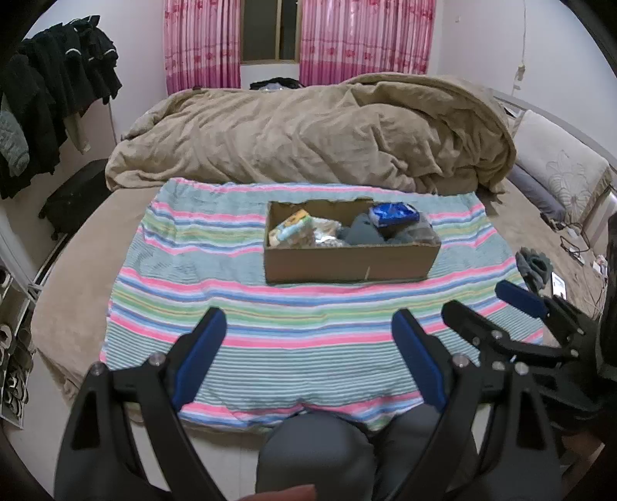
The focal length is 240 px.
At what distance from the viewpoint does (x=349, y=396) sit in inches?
8.66

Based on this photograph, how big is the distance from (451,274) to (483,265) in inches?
4.60

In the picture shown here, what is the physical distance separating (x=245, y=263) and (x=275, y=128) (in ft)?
1.233

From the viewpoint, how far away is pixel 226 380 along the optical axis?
0.225 m

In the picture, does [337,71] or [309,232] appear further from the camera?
[337,71]

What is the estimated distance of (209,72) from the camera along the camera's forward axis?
1.936 m

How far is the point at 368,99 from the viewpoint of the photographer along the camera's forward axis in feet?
1.833

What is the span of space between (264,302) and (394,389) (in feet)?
0.652

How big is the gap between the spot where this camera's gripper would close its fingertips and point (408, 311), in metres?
0.056

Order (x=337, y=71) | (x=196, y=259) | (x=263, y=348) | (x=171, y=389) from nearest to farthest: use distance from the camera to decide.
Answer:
(x=171, y=389) → (x=263, y=348) → (x=196, y=259) → (x=337, y=71)

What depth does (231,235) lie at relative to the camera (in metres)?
0.420

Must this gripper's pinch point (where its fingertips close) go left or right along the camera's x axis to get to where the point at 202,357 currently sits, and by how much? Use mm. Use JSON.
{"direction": "left", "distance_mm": 44}

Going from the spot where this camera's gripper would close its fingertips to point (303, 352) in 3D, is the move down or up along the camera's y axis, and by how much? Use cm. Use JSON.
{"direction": "down", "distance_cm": 8.2}

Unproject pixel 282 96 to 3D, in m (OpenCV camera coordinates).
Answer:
(-0.082, -0.511, 0.667)

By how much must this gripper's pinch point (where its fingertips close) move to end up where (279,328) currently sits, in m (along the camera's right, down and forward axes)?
(-0.034, 0.061, 0.146)

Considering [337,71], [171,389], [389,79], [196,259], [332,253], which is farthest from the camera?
[337,71]

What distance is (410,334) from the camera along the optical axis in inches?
3.60

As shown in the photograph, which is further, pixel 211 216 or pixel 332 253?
pixel 211 216

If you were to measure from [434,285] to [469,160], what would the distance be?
0.423 meters

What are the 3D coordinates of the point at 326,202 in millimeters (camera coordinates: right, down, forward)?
(31, -79, 387)

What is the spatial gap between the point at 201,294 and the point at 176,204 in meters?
0.225

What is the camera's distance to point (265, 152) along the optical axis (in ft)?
1.702

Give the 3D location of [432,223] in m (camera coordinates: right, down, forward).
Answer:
(0.277, -0.058, 0.472)

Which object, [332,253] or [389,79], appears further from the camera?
[389,79]

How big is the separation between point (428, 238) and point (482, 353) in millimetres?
257

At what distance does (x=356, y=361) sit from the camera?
24.8cm

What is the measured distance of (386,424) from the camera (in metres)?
0.224
